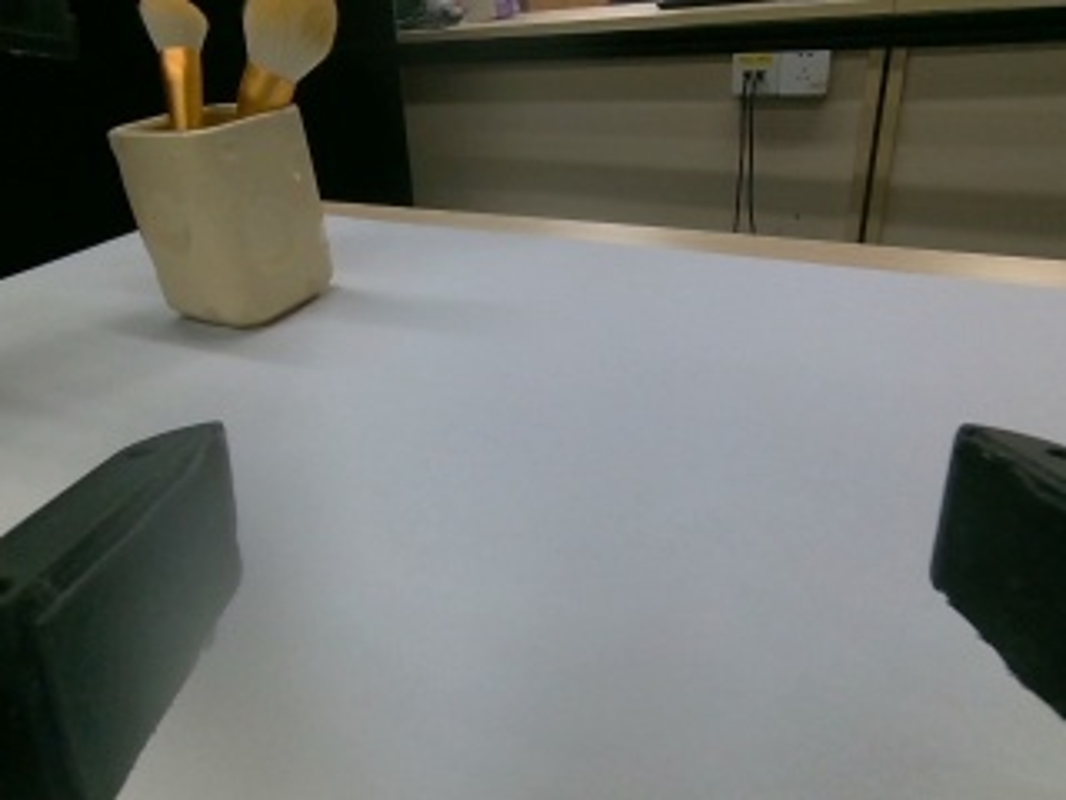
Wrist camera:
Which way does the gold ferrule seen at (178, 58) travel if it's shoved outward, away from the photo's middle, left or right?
left
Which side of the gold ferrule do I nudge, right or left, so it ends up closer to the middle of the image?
left
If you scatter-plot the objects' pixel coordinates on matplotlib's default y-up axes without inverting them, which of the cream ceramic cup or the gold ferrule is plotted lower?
the gold ferrule
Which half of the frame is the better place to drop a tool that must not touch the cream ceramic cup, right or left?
right
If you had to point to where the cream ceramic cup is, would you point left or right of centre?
left
